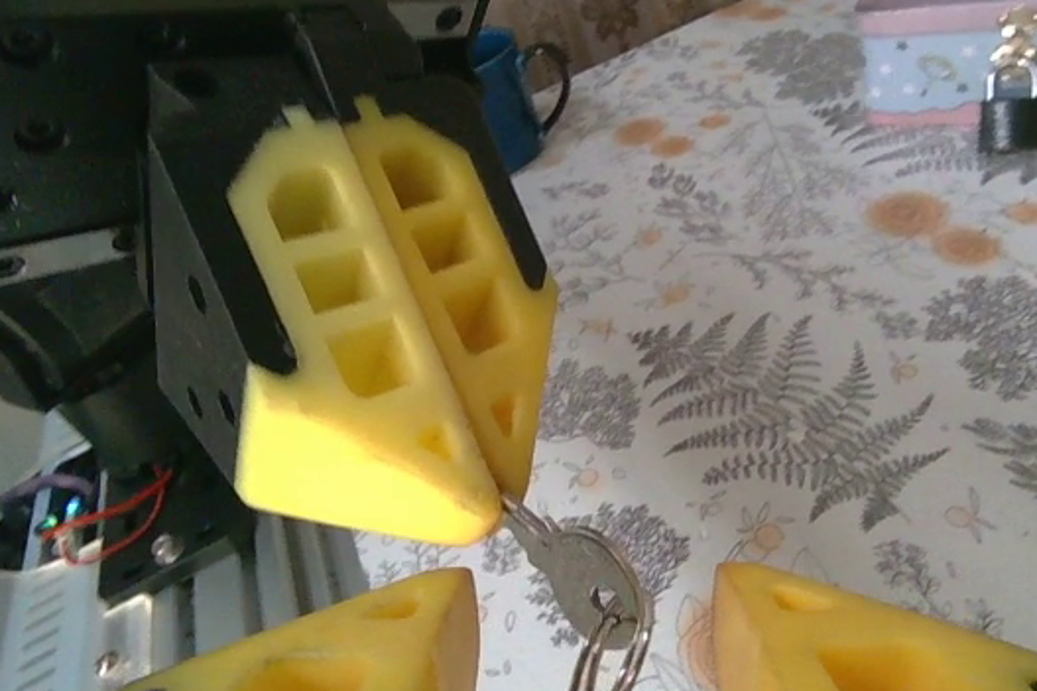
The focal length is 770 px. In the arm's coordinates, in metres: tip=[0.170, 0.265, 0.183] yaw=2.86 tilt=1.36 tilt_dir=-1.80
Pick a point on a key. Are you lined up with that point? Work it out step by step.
Key: pixel (571, 565)
Spot straight below the gripper: (619, 652)
Offset right in the picture ≈ -0.005 m
Offset up in the picture ≈ 0.010 m
Picture right, in the arm's axes = (cos(yaw), sin(yaw)) = (cos(2.86), sin(2.86)) = (-0.961, 0.278)
Picture up, in the arm's axes = (-sin(yaw), cos(yaw)) = (-0.278, -0.961)
Move = offset right × picture right + offset up × picture up = -0.005 × (-0.961, 0.278) + 0.010 × (-0.278, -0.961) = (0.002, -0.011) m
Goal = tip + move = (0.170, 0.265) + (0.002, -0.011) = (0.172, 0.254) m
Length of the move = √(0.002² + (-0.011)²) = 0.011 m
Lined up (within 0.02 m)? 0.011 < 0.02, so yes
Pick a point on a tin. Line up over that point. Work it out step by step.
Tin: pixel (1034, 4)
Spot straight below the gripper: (619, 652)
Offset right in the picture ≈ 0.221 m
Offset up in the picture ≈ 0.360 m
Picture right, in the arm's axes = (cos(yaw), sin(yaw)) = (cos(2.86), sin(2.86)) = (-0.961, 0.278)
Picture up, in the arm's axes = (-sin(yaw), cos(yaw)) = (-0.278, -0.961)
Move = offset right × picture right + offset up × picture up = 0.221 × (-0.961, 0.278) + 0.360 × (-0.278, -0.961) = (-0.312, -0.285) m
Goal = tip + move = (0.170, 0.265) + (-0.312, -0.285) = (-0.142, -0.020) m
Length of the move = √((-0.312)² + (-0.285)²) = 0.423 m
Lined up before moving (within 0.02 m)? 0.423 ≥ 0.02, so no
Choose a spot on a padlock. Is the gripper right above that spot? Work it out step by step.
Padlock: pixel (1014, 111)
Spot straight below the gripper: (619, 652)
Offset right in the picture ≈ 0.205 m
Offset up in the picture ≈ 0.341 m
Picture right, in the arm's axes = (cos(yaw), sin(yaw)) = (cos(2.86), sin(2.86)) = (-0.961, 0.278)
Picture up, in the arm's axes = (-sin(yaw), cos(yaw)) = (-0.278, -0.961)
Move = offset right × picture right + offset up × picture up = 0.205 × (-0.961, 0.278) + 0.341 × (-0.278, -0.961) = (-0.292, -0.271) m
Goal = tip + move = (0.170, 0.265) + (-0.292, -0.271) = (-0.122, -0.006) m
Length of the move = √((-0.292)² + (-0.271)²) = 0.398 m
Lined up (within 0.02 m)? 0.398 ≥ 0.02, so no
